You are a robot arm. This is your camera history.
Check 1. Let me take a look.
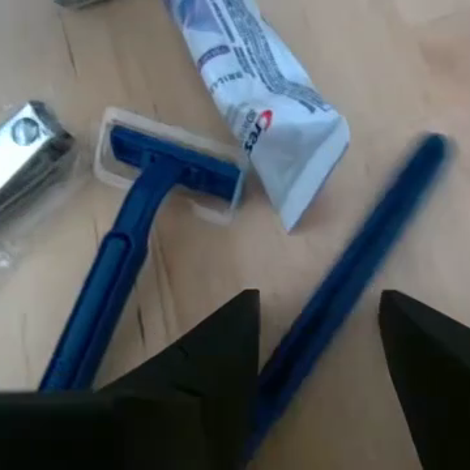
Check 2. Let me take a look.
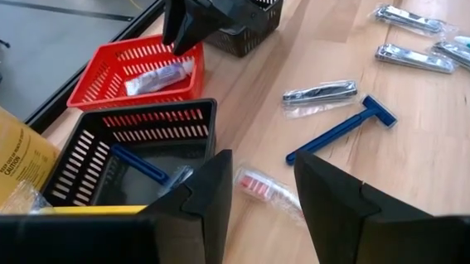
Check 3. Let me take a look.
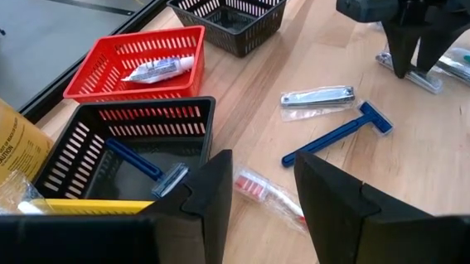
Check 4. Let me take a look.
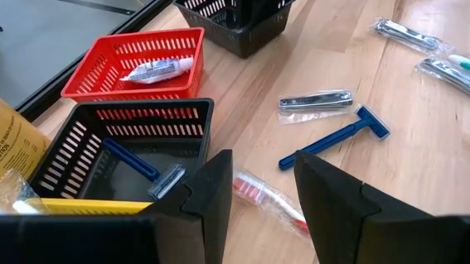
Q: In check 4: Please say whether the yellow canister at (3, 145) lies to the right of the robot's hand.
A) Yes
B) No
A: B
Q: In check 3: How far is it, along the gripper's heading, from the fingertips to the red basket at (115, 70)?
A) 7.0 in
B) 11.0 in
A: B
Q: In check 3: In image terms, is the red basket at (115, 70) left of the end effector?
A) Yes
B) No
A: A
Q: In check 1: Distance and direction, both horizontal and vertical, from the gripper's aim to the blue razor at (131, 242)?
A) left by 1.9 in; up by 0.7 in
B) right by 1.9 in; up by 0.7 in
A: A
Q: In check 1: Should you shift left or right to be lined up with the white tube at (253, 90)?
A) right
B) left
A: B
